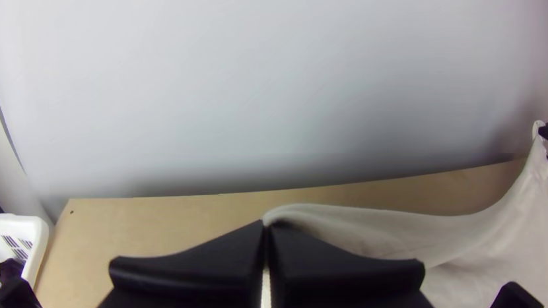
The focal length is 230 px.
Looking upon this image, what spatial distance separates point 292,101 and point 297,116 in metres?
0.02

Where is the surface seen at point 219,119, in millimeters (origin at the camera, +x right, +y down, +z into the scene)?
(-77, -50, 317)

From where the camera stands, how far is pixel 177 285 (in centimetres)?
3.4

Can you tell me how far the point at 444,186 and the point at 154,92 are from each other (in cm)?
42.9

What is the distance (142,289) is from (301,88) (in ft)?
0.98

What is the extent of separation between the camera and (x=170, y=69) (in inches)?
10.57

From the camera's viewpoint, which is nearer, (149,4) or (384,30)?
(149,4)

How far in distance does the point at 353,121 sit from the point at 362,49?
11.1cm

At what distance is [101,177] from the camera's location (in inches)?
13.78

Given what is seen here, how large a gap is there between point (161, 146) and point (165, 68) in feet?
0.41

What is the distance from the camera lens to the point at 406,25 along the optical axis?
25.3 centimetres

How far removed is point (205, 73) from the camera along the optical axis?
0.28 metres

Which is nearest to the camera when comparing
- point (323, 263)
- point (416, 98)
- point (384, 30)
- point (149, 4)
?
point (323, 263)

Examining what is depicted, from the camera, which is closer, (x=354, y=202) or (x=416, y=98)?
(x=354, y=202)

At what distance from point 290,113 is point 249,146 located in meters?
0.08

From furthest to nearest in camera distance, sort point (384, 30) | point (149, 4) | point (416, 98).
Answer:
point (416, 98) → point (384, 30) → point (149, 4)

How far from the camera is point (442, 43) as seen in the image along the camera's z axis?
0.27m

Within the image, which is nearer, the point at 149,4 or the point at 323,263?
the point at 323,263

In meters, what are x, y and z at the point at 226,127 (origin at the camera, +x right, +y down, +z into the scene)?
(-0.069, -0.039, 0.324)

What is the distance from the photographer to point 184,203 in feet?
0.78

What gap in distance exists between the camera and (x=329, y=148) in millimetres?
358

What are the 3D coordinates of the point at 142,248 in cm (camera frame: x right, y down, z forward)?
(-13.1, 9.3, 18.6)

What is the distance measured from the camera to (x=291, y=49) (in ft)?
0.89
